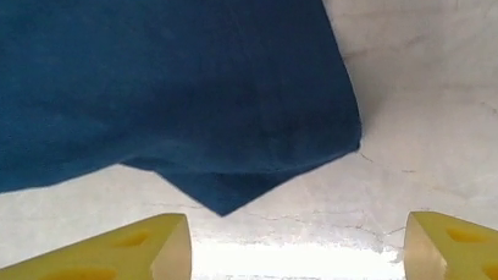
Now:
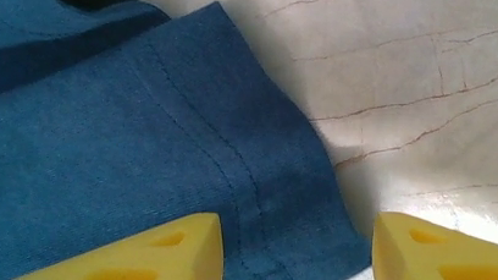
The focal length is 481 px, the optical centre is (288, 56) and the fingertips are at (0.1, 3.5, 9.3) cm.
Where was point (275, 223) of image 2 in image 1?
[290, 92]
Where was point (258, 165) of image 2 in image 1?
[279, 49]
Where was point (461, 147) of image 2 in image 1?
[444, 53]
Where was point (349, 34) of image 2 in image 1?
out of view
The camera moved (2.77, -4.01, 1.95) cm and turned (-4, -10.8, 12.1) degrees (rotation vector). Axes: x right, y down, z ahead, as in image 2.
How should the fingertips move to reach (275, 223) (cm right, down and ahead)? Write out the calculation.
In image 1: (290, 92)
Lens distortion: small
With the camera's turn undone = (290, 92) rotated by (4, 10.8, -12.1) degrees = (385, 48)
Shift in y = 48 - 223 = -175 px
Pixels from centre = 48 - 56 = -8 px
Depth = (focal length * move down - pixels from centre * move ahead) / shift = (481 * (-4.01) - (-8) * 1.95) / (-175) = (-1928.81 - (-15.6)) / (-175) = -1913.21 / (-175) = 10.9 cm
Right of the camera = (x - centre x) * depth / focal length = (275 - 288) * 10.9 / 481 = -0.3 cm
Down from the camera = (y - centre y) * depth / focal length = (223 - 56) * 10.9 / 481 = 3.8 cm
Offset = (right, down, depth) - fingertips = (-0.3, 3.8, 10.9) - (0.1, 3.5, 9.3) = (-0.4, 0.3, 1.6) cm
Would closing now pinch that exact spot? maybe
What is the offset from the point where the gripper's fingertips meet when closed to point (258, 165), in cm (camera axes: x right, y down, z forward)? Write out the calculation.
In image 1: (279, 49)
Lens distortion: small
With the camera's turn undone = (279, 49) rotated by (4, 10.8, -12.1) degrees = (365, 8)
Shift in y = 8 - 165 = -157 px
Pixels from centre = 8 - 56 = -48 px
Depth = (focal length * move down - pixels from centre * move ahead) / shift = (481 * (-4.01) - (-48) * 1.95) / (-157) = (-1928.81 - (-93.6)) / (-157) = -1835.21 / (-157) = 11.7 cm
Right of the camera = (x - centre x) * depth / focal length = (258 - 288) * 11.7 / 481 = -0.7 cm
Down from the camera = (y - centre y) * depth / focal length = (165 - 56) * 11.7 / 481 = 2.7 cm
Offset = (right, down, depth) - fingertips = (-0.7, 2.7, 11.7) - (0.1, 3.5, 9.3) = (-0.8, -0.8, 2.4) cm
Would closing now pinch that exact spot? no
